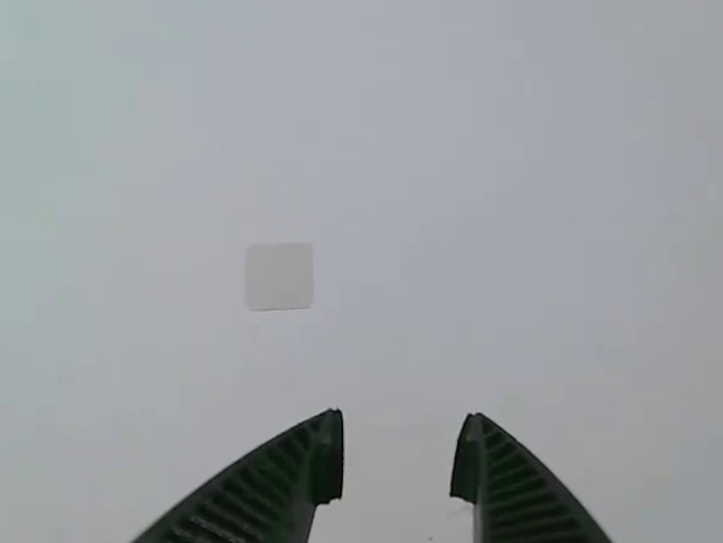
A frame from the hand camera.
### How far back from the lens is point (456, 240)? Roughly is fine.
34 cm

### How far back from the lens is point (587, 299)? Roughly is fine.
34 cm

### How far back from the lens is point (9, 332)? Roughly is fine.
35 cm

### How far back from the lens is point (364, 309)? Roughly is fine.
34 cm

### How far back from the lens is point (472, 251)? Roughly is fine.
34 cm

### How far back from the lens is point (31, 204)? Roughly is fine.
35 cm

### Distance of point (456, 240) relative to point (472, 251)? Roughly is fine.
1 cm

